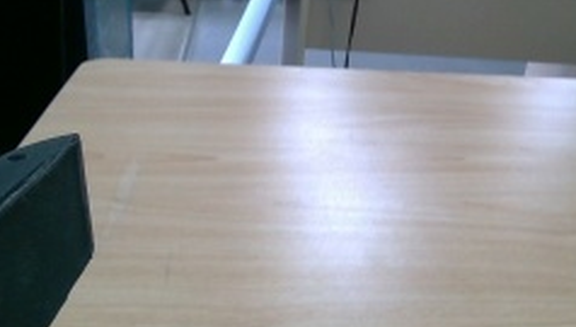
Q: how far away is pixel (180, 253) from the camera in this shot
Measure in m. Format: JSON
A: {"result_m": 0.26}
Q: Which is farther out, pixel (313, 8) or pixel (61, 47)? Format: JSON
A: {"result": "pixel (313, 8)"}
Q: Answer this for the image: pixel (528, 318) closer to the camera than pixel (122, 35)? Format: JSON
A: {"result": true}
Q: What distance separates pixel (272, 93) from the camera (m)? Format: JSON
A: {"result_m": 0.45}
Q: Depth to pixel (347, 3), please. Measure in m. Format: JSON
A: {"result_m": 1.56}
Q: Could you work out the distance between pixel (180, 253) and pixel (347, 3) (m)? Format: JSON
A: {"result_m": 1.42}
